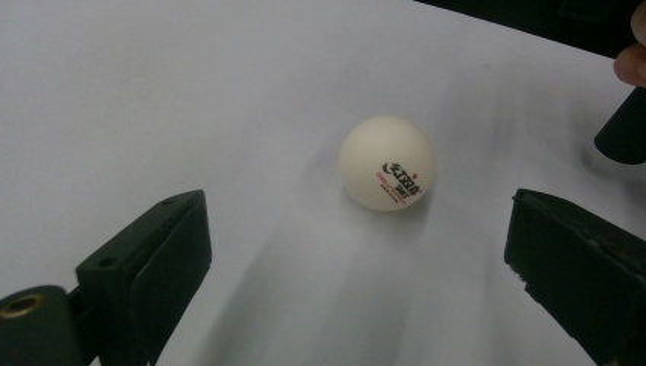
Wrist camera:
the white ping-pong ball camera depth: 12.2 centimetres
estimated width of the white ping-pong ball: 3.7 centimetres
